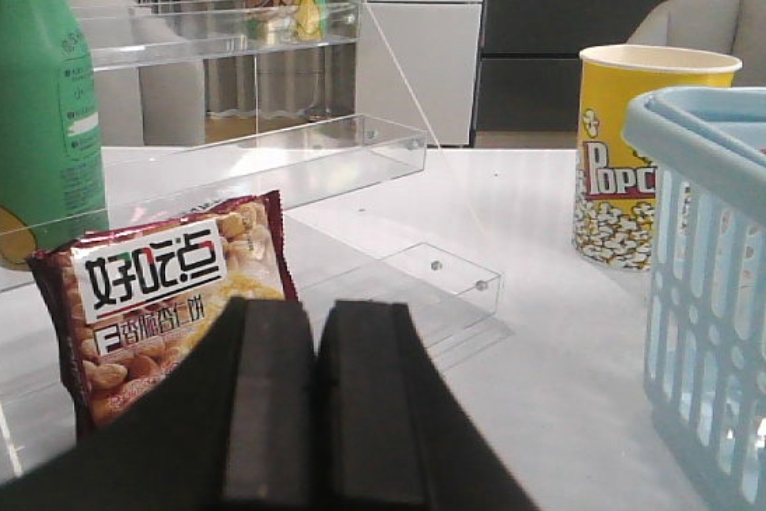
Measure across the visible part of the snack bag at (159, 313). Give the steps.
Real span ≈ 13.3 cm
Edges: (58, 342), (289, 277)
Apparent span = √((289 - 58)² + (342 - 277)²) = 240 px
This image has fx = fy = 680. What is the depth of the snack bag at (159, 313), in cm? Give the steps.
Depth = focal length · real span / apparent span = 680 · 13.3 / 240 = 37.7 cm
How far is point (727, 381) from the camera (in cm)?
32.1
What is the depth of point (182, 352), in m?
0.363
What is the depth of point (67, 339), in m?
0.335
